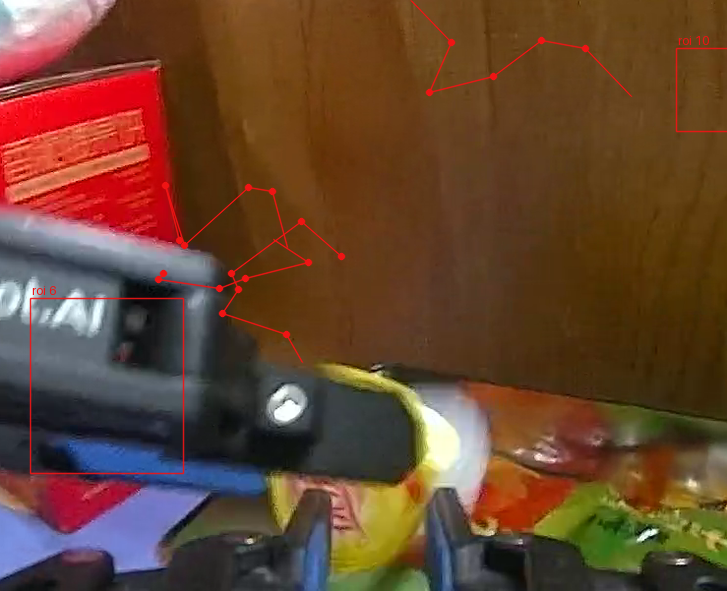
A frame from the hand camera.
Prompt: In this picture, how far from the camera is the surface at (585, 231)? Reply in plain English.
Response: I'd estimate 0.258 meters.

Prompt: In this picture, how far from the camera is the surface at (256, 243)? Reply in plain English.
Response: Approximately 0.358 meters.

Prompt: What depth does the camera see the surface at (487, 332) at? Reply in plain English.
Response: I'd estimate 0.299 meters.

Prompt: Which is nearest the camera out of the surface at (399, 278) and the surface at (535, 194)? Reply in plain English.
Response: The surface at (535, 194), by the look of it.

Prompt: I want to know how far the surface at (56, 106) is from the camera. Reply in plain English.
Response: Depth: 0.274 meters.

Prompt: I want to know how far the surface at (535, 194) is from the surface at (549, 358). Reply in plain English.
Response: Roughly 0.068 meters.

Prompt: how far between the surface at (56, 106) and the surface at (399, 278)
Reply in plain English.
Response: Just about 0.163 meters.

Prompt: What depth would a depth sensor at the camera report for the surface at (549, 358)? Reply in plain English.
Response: The camera is 0.286 meters from the surface at (549, 358).

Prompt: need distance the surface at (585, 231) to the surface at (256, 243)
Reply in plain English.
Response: Straight line: 0.167 meters.

